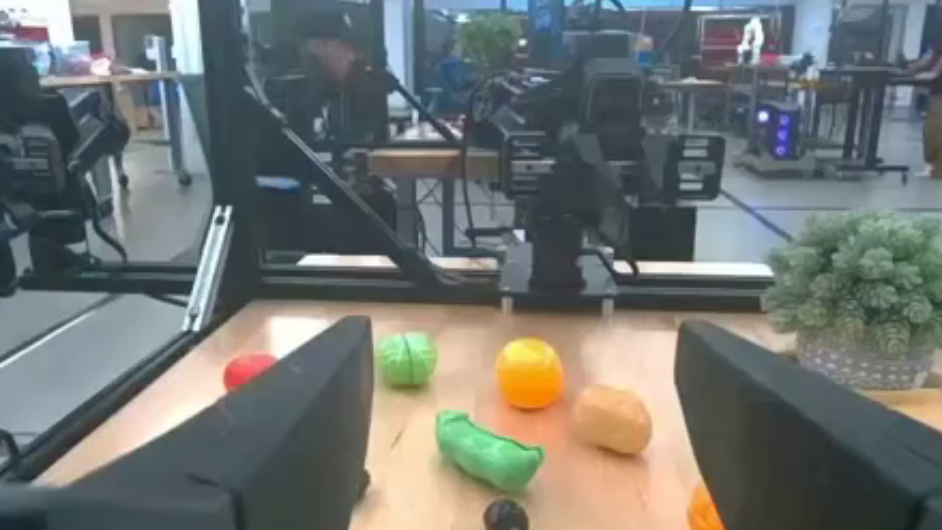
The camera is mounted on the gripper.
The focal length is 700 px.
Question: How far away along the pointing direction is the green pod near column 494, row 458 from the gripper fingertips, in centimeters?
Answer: 26.3 centimeters.

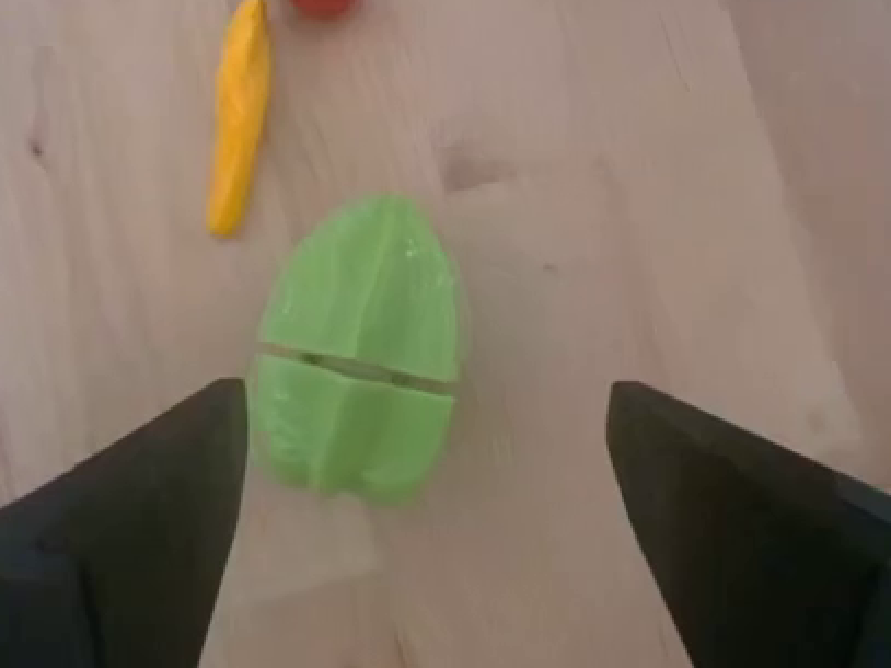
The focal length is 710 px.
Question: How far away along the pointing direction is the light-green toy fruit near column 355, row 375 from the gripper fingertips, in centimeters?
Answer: 5.1 centimeters.

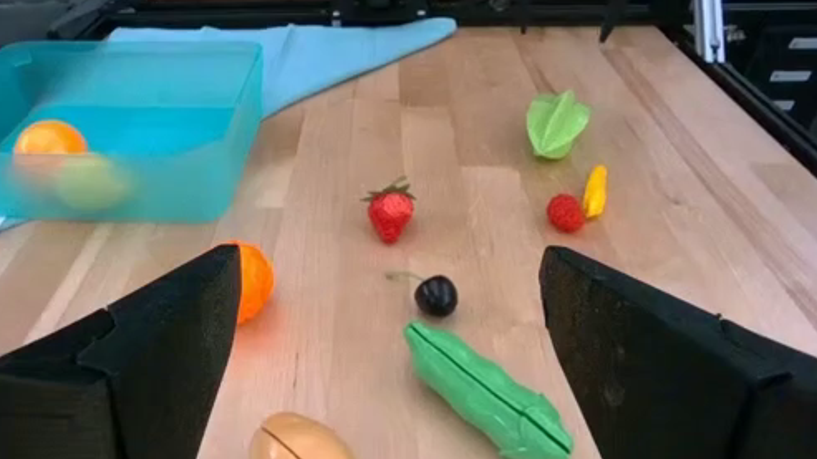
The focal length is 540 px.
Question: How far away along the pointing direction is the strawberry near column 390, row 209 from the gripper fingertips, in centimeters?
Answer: 24.2 centimeters.

